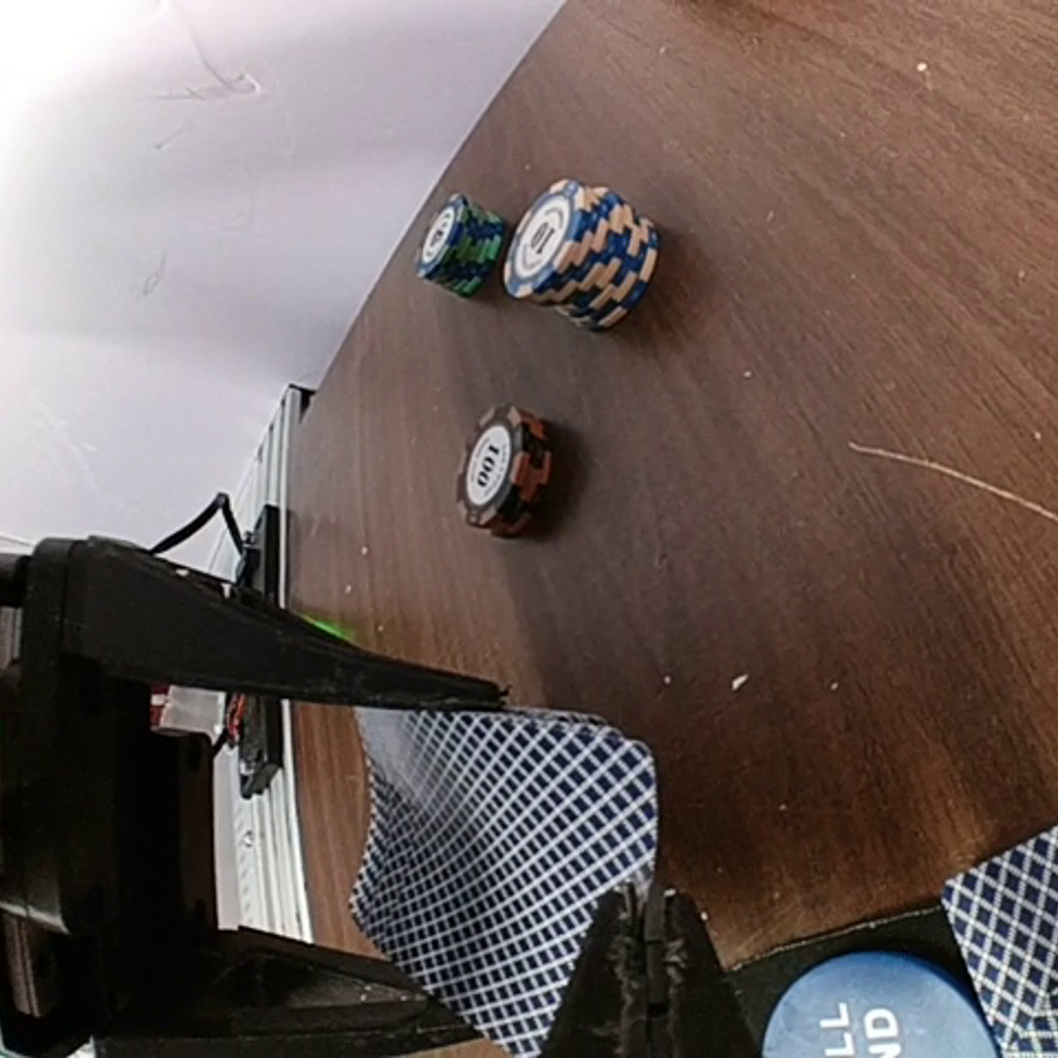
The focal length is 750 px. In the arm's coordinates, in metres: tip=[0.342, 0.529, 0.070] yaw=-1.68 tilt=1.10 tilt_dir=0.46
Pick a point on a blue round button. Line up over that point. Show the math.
Blue round button: at (873, 1003)
Going straight down, the gripper lands at: (843, 895)
Gap right in the picture ~ 0.009 m
Gap up in the picture ~ -0.019 m
Picture right, in the arm's axes = (cos(yaw), sin(yaw)) = (cos(-1.68), sin(-1.68)) = (-0.109, -0.994)
Picture up, in the arm's axes = (-sin(yaw), cos(yaw)) = (0.994, -0.109)
Move = gap right * picture right + gap up * picture up = 0.009 * (-0.109, -0.994) + (-0.019) * (0.994, -0.109) = (-0.020, -0.007) m
Target = tip + move = (0.342, 0.529) + (-0.020, -0.007) = (0.322, 0.522) m
Length of the move = sqrt((-0.020)**2 + (-0.007)**2) = 0.021 m
Lined up already (within 0.02 m)? 0.021 >= 0.02, so no
